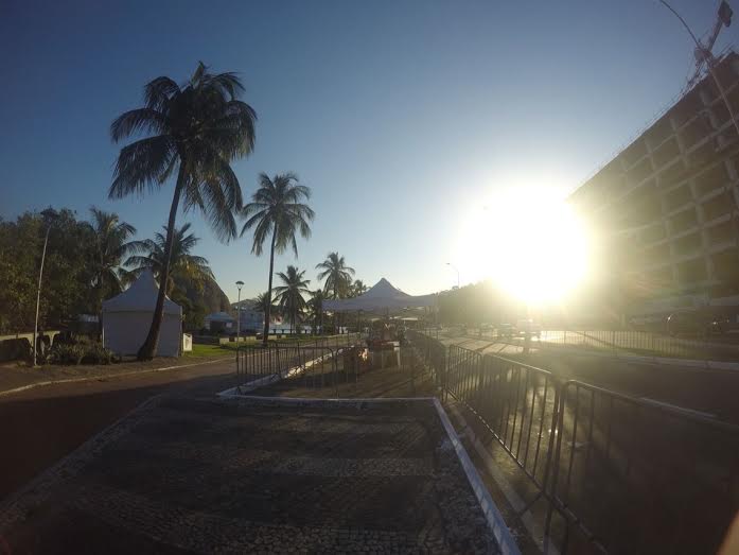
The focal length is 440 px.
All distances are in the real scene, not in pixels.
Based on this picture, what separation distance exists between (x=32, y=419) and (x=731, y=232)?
5682 centimetres

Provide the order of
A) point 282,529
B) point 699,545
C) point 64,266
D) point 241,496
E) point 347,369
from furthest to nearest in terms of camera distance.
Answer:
1. point 64,266
2. point 347,369
3. point 241,496
4. point 282,529
5. point 699,545

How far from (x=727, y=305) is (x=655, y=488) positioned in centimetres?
5022

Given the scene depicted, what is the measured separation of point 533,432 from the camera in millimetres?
6121

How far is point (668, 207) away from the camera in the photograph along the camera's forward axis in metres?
53.4

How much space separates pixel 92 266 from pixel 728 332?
4640 cm

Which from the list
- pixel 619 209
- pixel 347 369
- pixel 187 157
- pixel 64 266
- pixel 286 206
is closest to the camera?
pixel 347 369

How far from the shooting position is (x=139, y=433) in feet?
21.6

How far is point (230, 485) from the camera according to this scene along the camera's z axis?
440 cm

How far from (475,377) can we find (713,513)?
14.8 ft

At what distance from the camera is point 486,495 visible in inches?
151

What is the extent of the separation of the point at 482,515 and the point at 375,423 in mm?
3361

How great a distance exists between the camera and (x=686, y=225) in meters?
50.9

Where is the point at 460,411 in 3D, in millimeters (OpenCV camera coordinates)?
(1600, 2344, 7723)

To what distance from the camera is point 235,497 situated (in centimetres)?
411

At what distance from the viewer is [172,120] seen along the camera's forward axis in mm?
18609

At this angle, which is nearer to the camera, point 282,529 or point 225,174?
point 282,529

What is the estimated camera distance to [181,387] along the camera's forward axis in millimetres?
11516

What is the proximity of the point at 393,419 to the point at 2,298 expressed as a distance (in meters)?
18.3

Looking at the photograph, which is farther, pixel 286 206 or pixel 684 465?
pixel 286 206

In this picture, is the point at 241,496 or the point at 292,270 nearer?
the point at 241,496

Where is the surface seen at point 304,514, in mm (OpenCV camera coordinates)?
(-552, 2019, 3760)

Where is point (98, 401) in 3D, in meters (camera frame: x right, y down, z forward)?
(-5.85, 2.67, 9.48)
